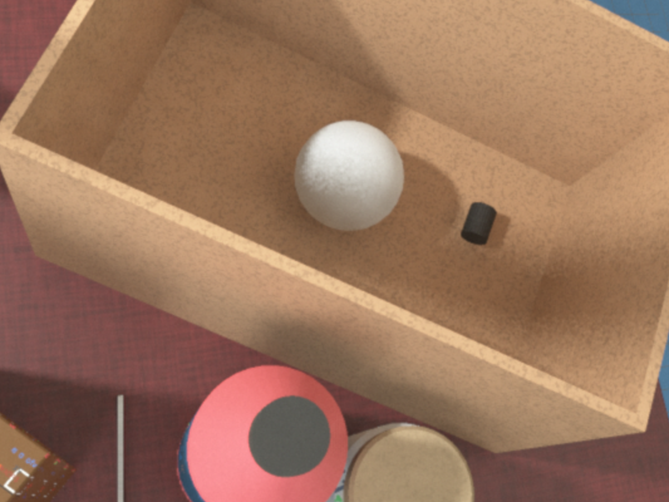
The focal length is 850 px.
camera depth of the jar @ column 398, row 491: 400 mm.
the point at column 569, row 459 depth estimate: 537 mm.
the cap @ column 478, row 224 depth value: 546 mm.
